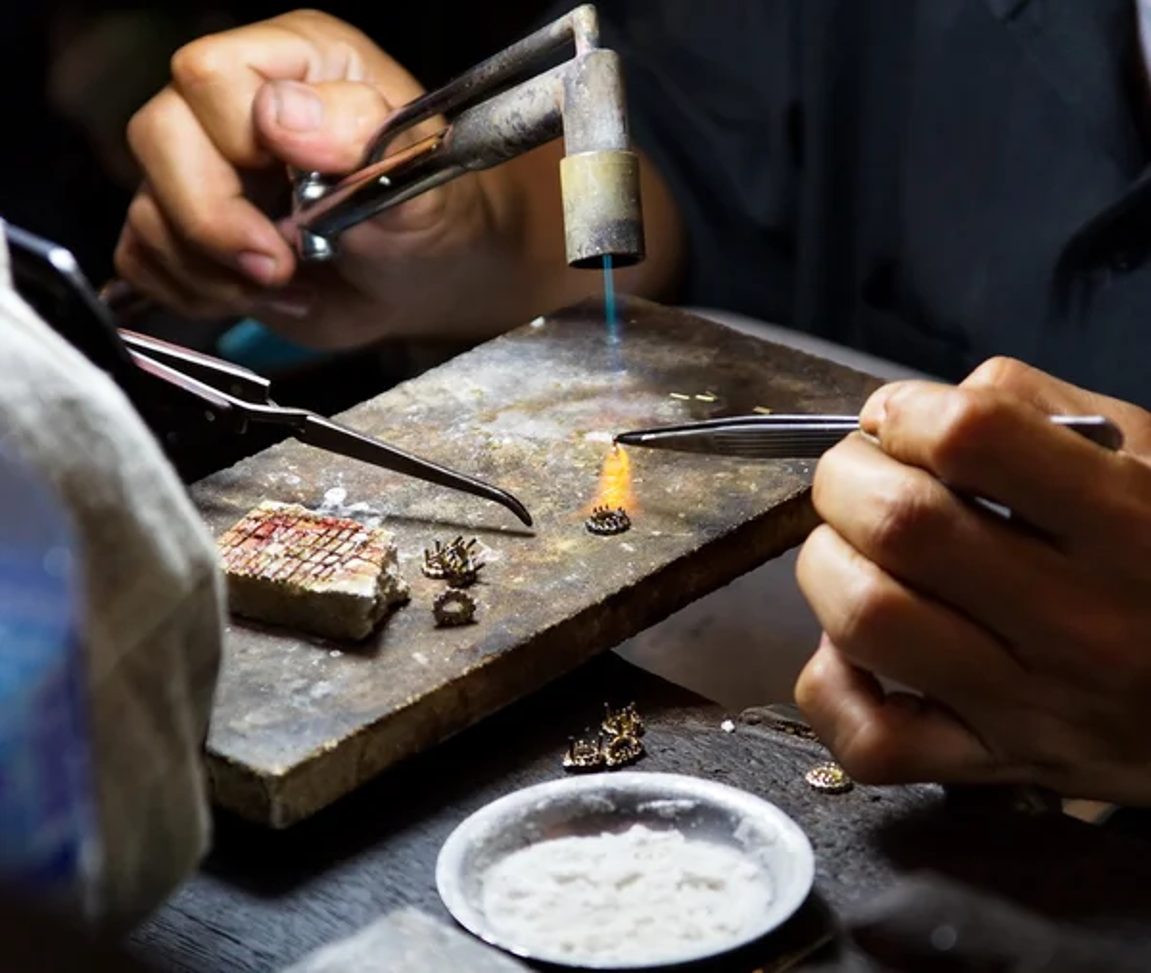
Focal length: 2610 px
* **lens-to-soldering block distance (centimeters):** 76
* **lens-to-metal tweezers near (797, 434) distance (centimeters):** 81
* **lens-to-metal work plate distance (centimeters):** 80
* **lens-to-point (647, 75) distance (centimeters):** 121
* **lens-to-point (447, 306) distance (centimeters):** 118
